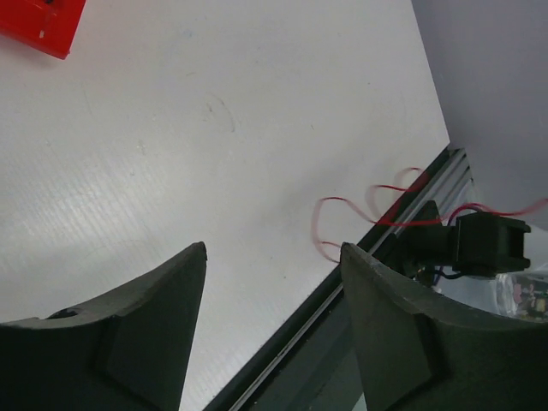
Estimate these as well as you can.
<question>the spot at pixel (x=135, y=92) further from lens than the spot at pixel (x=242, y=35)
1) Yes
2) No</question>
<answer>2</answer>
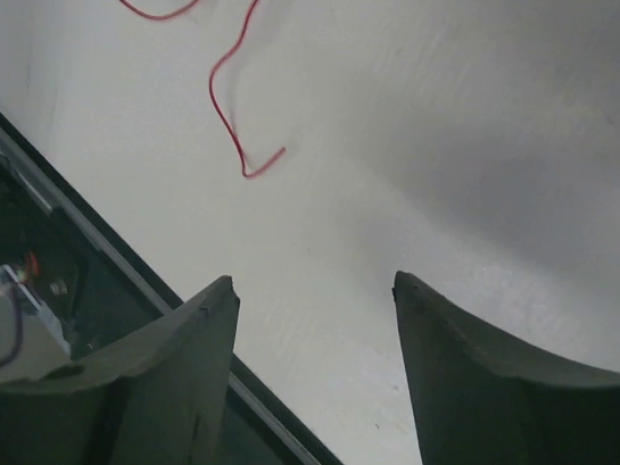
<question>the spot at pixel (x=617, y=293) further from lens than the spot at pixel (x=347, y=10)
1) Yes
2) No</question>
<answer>2</answer>
